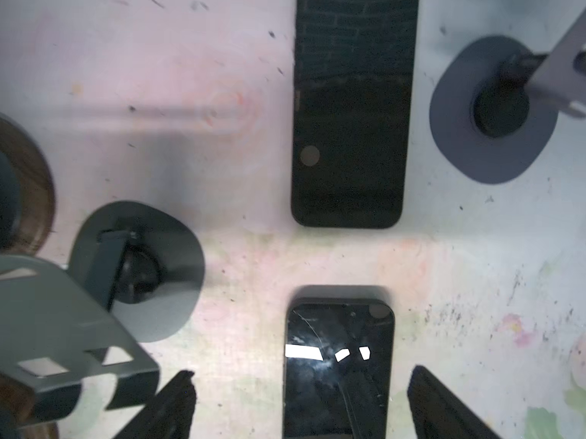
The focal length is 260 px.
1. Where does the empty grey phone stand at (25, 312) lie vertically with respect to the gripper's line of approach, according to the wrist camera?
up by 3.0 cm
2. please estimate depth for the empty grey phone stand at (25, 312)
roughly 8.1 cm
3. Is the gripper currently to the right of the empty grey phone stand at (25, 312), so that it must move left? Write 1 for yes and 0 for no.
1
